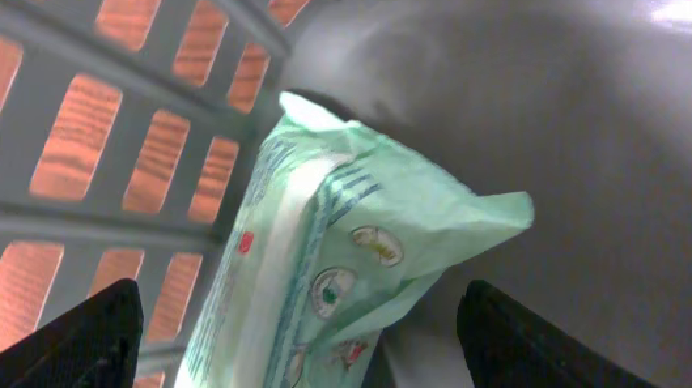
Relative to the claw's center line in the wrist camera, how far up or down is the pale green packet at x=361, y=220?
Up by 19 millimetres

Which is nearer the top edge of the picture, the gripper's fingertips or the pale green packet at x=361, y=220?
The pale green packet at x=361, y=220

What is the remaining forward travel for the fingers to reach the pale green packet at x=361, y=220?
6 millimetres

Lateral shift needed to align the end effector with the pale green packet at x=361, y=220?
Right by 15 millimetres

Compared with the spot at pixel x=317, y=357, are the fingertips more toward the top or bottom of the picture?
Top

